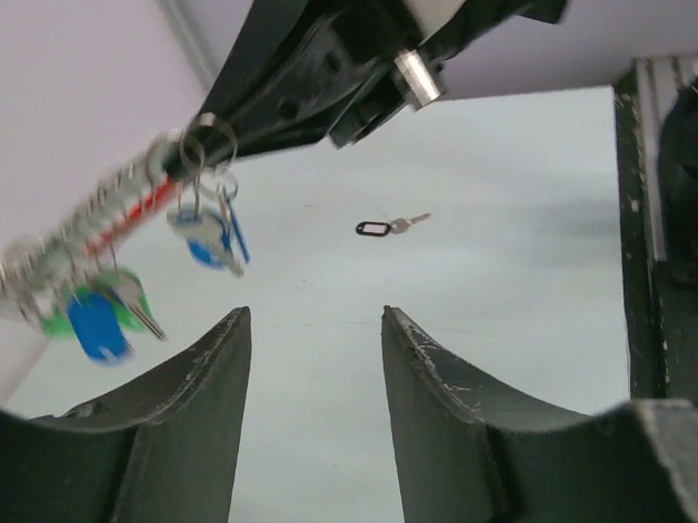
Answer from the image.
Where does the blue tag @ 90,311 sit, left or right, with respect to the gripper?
left
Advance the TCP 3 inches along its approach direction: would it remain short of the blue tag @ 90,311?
nope
